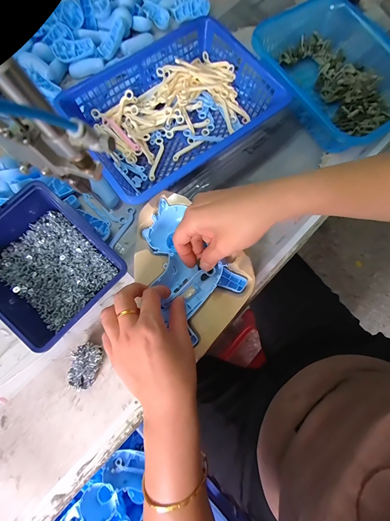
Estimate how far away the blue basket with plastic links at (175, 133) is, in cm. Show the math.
Opposite edges: (104, 176), (266, 69)
True size ≈ 30.5 cm
Size in pixels = √((266 - 104)² + (176 - 69)²) = 194 px
Focal length ≈ 230 px
Depth = focal length · true size / size in pixels = 230 · 30.5 / 194 = 36.2 cm
